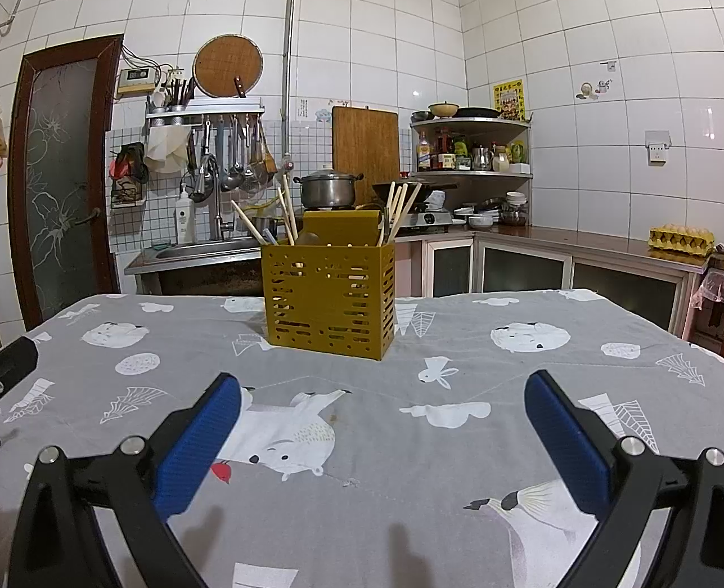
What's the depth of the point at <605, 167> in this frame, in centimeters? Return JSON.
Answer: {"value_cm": 141.3}
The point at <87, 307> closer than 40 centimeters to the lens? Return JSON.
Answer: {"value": false}
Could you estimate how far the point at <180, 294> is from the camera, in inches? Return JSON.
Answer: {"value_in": 45.3}
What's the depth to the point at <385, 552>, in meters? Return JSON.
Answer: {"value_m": 0.155}
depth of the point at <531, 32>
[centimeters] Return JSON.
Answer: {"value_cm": 152.4}
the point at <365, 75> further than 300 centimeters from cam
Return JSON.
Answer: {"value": false}
